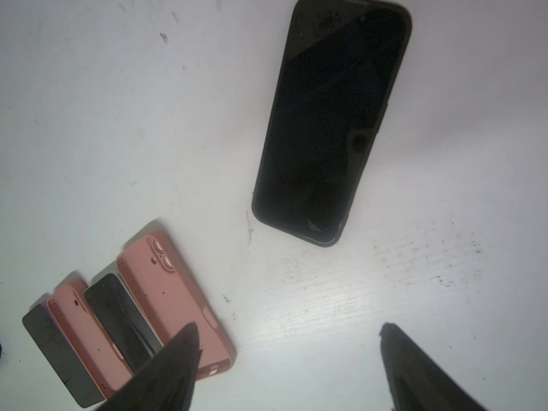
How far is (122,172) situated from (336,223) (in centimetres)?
21.1

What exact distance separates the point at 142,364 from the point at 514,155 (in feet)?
1.28

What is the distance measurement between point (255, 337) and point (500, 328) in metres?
0.19

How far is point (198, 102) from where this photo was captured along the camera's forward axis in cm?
19.2

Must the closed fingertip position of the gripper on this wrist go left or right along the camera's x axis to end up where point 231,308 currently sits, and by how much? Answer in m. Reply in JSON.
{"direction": "left", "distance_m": 0.046}

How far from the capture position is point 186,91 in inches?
7.60

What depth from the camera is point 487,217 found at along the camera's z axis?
0.14m

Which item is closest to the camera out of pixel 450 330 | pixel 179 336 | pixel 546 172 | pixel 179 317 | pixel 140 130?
pixel 179 336

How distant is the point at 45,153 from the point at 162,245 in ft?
0.58

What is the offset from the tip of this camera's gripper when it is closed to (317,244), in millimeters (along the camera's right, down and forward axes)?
(29, -22, 83)

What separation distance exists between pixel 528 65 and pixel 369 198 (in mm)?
109

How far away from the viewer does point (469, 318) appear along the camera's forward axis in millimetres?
157

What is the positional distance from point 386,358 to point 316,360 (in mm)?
138

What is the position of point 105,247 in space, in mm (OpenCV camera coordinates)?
(-185, 43, 265)

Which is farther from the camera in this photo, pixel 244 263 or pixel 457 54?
pixel 244 263

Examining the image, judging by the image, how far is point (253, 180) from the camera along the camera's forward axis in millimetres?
189

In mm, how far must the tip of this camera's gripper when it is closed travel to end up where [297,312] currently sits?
114

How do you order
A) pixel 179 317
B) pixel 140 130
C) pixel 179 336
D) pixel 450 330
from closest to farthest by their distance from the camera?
pixel 179 336, pixel 450 330, pixel 140 130, pixel 179 317

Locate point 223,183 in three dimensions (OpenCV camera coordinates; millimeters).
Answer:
(-42, -18, 199)

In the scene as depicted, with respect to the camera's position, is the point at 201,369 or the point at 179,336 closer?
the point at 179,336

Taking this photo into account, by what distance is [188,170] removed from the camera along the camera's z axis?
208 millimetres

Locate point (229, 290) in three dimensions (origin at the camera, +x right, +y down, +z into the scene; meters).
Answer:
(-0.041, 0.075, 0.221)

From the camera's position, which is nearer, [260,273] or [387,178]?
[387,178]

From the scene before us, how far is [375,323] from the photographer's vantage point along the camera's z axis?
181 millimetres

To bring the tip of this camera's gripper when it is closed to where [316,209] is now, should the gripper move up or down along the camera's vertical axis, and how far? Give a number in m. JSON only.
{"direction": "up", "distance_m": 0.048}

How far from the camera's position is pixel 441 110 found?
0.14 meters

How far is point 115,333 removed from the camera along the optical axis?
0.28 meters
